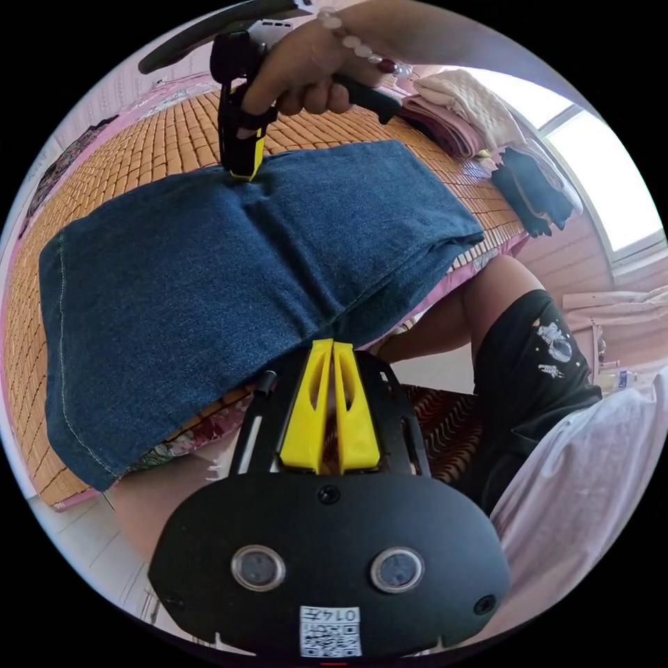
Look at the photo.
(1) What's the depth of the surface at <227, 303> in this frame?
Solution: 4.8 in
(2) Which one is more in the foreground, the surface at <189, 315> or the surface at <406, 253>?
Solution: the surface at <189, 315>
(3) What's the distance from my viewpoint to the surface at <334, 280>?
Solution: 5.8 in
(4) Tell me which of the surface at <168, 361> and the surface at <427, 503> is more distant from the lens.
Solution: the surface at <168, 361>
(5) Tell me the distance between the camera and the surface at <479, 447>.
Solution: 7.8 in
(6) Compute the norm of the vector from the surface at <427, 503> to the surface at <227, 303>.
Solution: 5.9 in
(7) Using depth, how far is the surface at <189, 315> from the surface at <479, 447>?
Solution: 13.6 in
